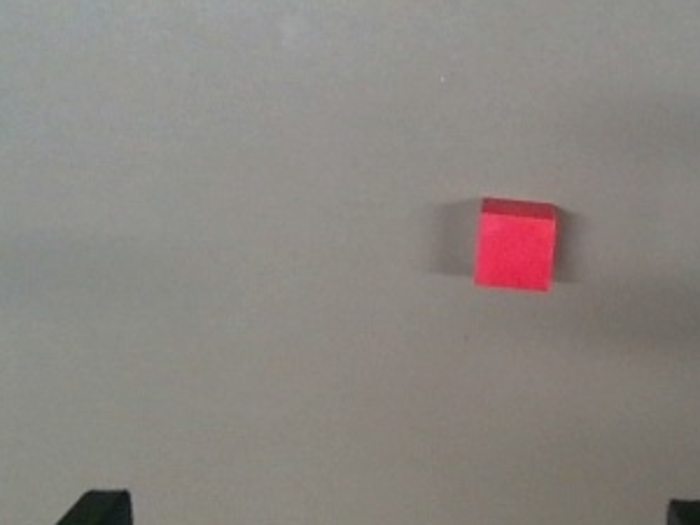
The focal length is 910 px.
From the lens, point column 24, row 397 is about 0.487 metres away.
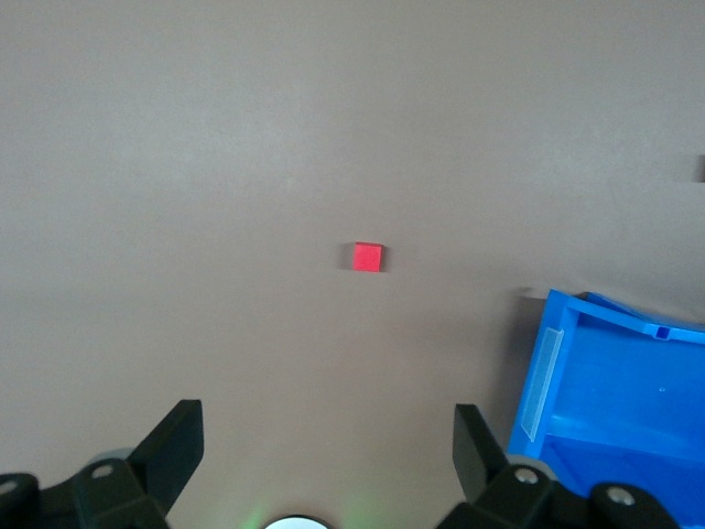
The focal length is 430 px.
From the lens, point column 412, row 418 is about 0.629 metres away.
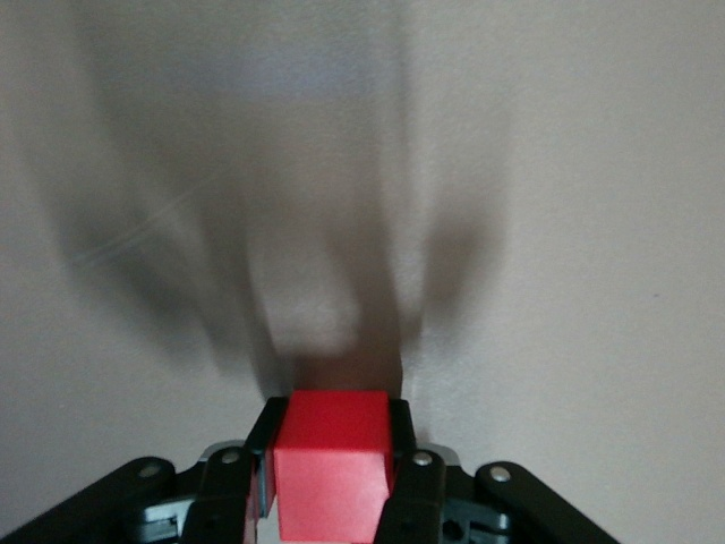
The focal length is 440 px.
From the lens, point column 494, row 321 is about 0.152 metres away.
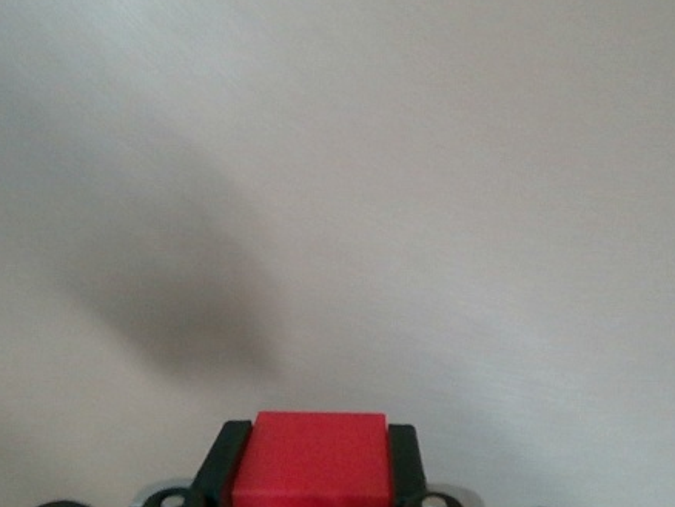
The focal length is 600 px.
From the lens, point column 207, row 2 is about 0.186 metres away.
